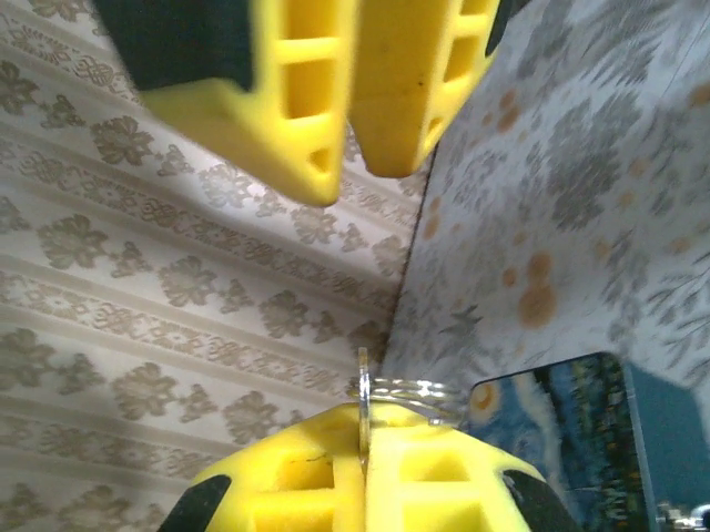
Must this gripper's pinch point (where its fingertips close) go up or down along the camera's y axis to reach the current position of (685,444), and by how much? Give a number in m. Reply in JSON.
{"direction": "down", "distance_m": 0.064}

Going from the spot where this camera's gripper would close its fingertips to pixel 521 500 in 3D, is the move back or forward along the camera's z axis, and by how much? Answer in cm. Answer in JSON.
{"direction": "back", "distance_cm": 3.8}

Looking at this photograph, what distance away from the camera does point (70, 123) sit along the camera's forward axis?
0.525m

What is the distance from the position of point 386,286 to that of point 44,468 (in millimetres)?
478

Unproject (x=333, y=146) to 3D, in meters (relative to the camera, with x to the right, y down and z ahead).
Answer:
(-0.005, -0.023, 0.082)

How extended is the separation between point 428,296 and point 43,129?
1.711ft

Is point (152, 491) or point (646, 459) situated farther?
point (152, 491)

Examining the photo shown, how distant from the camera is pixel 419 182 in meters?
0.730

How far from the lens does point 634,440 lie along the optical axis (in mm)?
219

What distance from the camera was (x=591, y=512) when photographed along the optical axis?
0.223 metres

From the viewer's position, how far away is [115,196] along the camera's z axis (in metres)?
0.536

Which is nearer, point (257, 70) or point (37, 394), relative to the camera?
point (257, 70)

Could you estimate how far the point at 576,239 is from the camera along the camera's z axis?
395 millimetres

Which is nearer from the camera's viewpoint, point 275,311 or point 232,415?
point 232,415

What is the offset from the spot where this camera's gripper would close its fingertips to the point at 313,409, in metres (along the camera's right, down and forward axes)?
(-0.065, 0.164, 0.505)

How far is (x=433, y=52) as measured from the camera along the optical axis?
8.9 cm

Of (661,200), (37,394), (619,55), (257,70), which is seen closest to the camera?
(257,70)

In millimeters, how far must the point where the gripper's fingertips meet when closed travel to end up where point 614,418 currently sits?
199

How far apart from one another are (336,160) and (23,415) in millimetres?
559

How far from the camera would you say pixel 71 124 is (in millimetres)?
526

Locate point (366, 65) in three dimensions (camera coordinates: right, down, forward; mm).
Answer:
(2, -47, 101)

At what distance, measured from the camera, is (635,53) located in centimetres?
41.4

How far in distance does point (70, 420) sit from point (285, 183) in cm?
54.3

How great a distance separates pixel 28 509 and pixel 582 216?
64.3 centimetres

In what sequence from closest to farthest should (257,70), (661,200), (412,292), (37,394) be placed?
(257,70) < (661,200) < (37,394) < (412,292)

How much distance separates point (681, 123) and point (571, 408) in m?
0.254

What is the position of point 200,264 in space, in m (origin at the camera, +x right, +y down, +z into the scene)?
(-0.208, -0.003, 0.566)
